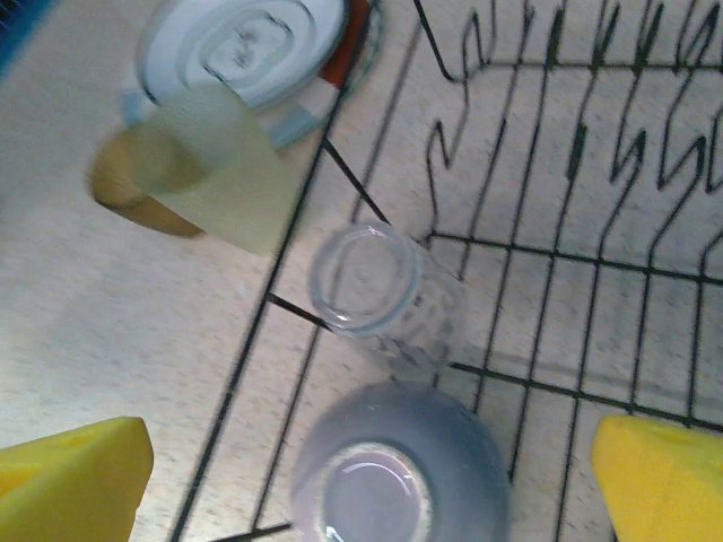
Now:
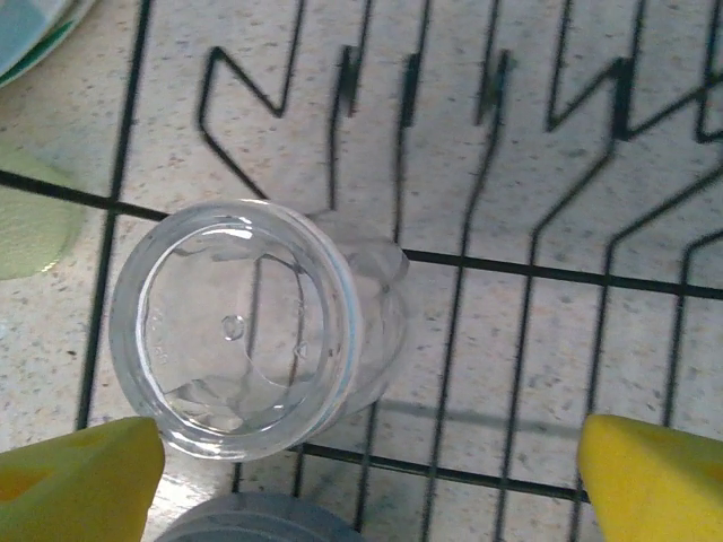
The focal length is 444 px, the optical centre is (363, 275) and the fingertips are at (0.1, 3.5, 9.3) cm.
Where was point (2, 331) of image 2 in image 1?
[242, 289]
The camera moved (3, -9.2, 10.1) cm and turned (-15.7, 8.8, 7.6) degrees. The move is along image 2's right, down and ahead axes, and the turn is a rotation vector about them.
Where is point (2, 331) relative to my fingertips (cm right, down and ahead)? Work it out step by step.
Match in image 1: (242, 289)
Lens distortion: small
With the camera's turn undone = (242, 289) rotated by (15.7, -8.8, -7.6) degrees = (155, 185)
Disparity in x = 155 − 2 = 153 px
Pixels from centre = 155 − 363 = -208 px
Depth = (focal length × move right − pixels from centre × move ahead) ÷ disparity = (444 × 3 − (-208) × 10.1) ÷ 153 = (1332 − (-2100.8)) ÷ 153 = 3432.8 ÷ 153 = 22.4 cm
Right of the camera ≈ -18.5 cm
Down from the camera ≈ 2.9 cm
Offset = (right, down, depth) − fingertips = (-18.5, 2.9, 22.4) − (0.1, 3.5, 9.3) = (-18.6, -0.6, 13.1) cm
Between the fingers? no
